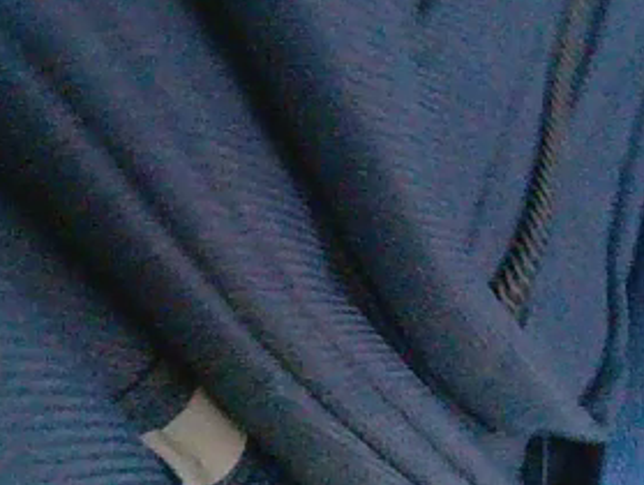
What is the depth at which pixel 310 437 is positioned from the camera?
0.105 m

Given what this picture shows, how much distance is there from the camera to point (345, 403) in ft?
0.350

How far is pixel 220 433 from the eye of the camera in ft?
0.338

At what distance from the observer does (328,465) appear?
0.107 m
